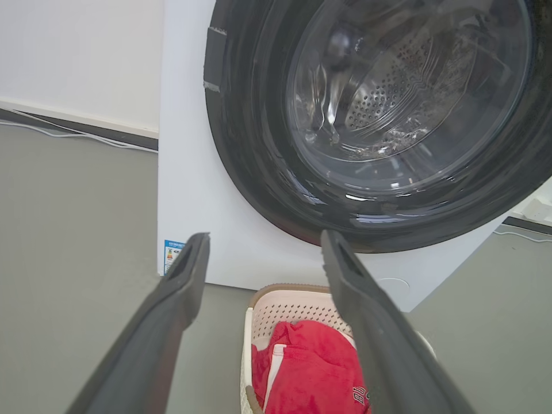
- farther from camera (the spot at (520,71) vs the spot at (31,131)): The spot at (31,131).
- 3D dist the spot at (310,108) to the spot at (408,205): 20.3 cm.
- farther from lens, the spot at (408,205) or the spot at (150,109): The spot at (150,109).
- lens-to-spot at (106,20) distance: 65.2 cm.
- camera range to the spot at (310,108): 37.0 cm.
